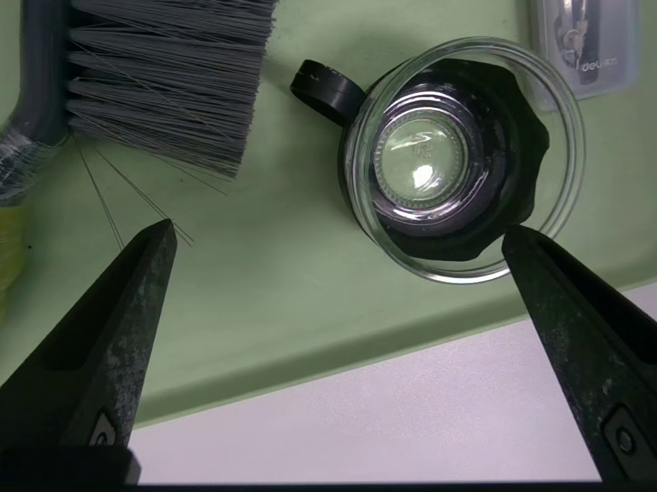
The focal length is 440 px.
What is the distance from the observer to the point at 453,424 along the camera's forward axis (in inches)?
8.79

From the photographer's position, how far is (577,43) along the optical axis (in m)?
0.176

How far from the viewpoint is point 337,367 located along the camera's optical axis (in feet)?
0.650

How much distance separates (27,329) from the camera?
0.181 m

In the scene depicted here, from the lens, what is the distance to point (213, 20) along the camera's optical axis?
0.125 m

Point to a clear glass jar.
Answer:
(421, 157)

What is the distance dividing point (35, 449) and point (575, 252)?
218 millimetres

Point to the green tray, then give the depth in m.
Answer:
[278,300], 0.194 m

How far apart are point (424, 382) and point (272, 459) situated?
0.274 ft

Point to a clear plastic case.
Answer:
(586,48)

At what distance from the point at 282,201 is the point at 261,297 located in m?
0.043

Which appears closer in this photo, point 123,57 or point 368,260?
point 123,57

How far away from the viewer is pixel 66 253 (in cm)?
17.6

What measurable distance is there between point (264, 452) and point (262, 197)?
12.4 centimetres

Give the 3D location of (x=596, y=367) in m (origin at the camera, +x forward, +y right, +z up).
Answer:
(0.086, 0.051, -0.023)

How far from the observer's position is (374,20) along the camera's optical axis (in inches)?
6.81

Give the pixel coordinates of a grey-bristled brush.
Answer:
[161, 75]

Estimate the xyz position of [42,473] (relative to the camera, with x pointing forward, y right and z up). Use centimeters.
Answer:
(5.5, -3.8, -3.0)

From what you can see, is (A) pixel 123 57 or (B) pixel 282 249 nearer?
(A) pixel 123 57

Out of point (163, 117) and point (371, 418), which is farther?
point (371, 418)

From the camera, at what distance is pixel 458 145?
0.189 m
